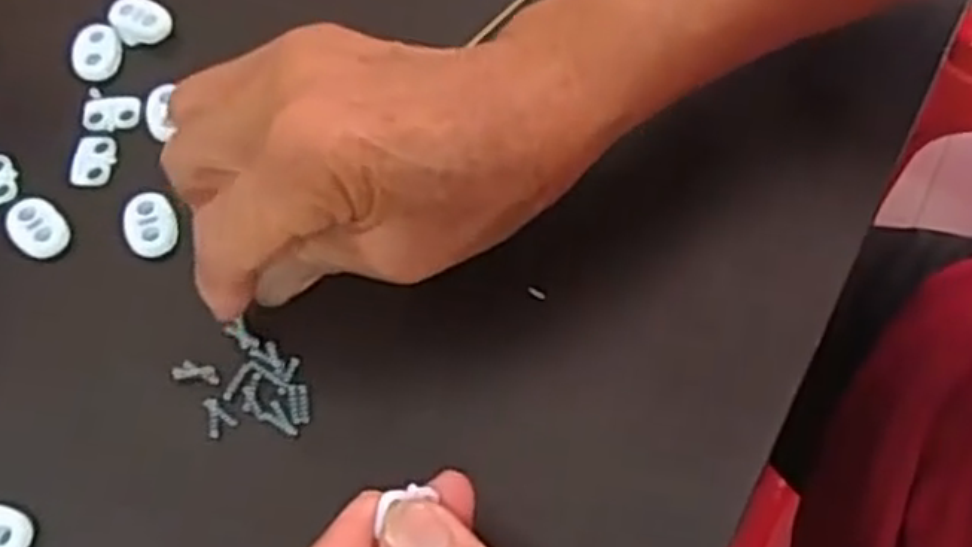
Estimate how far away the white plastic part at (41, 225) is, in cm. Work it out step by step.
Edge pixels: (4, 230), (71, 230)
True size ~ 2.2 cm
Size in the image = 71 - 4 = 67 px
Focal length ~ 1000 px
Depth = focal length * true size / size in the image = 1000 * 2.2 / 67 = 32.8 cm
